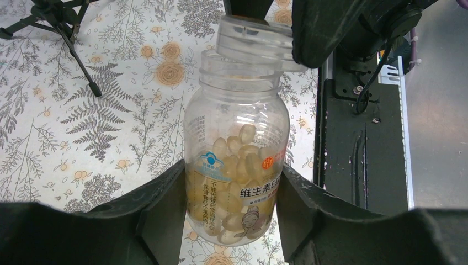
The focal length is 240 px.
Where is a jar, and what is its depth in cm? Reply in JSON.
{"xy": [236, 118], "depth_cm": 9.4}
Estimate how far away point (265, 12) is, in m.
0.114
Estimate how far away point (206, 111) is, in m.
0.096
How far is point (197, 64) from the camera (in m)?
0.379
